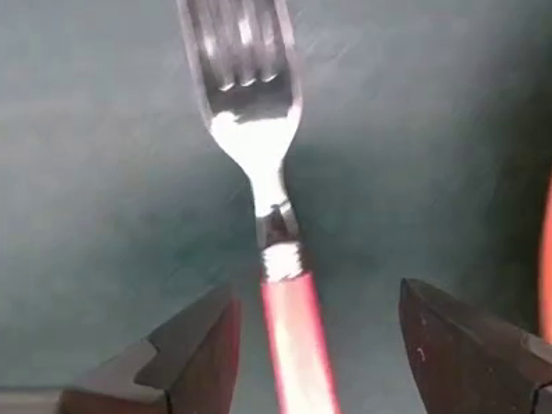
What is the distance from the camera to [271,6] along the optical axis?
125 millimetres

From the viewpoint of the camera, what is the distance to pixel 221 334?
0.082 m

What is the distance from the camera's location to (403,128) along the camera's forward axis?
0.444 ft

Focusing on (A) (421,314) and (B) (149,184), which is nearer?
(A) (421,314)

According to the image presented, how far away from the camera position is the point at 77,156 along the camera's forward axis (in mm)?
132

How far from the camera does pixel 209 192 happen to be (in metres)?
0.135

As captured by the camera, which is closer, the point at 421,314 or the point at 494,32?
the point at 421,314

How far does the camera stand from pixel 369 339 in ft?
0.464

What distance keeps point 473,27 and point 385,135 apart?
4.1cm

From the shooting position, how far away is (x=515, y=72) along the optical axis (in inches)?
5.30

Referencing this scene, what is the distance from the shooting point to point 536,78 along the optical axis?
0.441 ft

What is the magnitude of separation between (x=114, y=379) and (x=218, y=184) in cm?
8.1

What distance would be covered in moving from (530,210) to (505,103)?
33 mm

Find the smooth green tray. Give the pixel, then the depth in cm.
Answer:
(25,175), 13.1 cm

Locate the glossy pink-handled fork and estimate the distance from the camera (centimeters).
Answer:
(263, 191), 12.9 centimeters

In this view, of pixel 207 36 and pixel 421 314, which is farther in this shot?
pixel 207 36

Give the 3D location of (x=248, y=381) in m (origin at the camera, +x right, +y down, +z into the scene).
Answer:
(-0.009, 0.055, 0.141)

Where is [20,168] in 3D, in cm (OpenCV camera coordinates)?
(-7.5, -1.1, 13.1)

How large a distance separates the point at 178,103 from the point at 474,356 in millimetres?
101
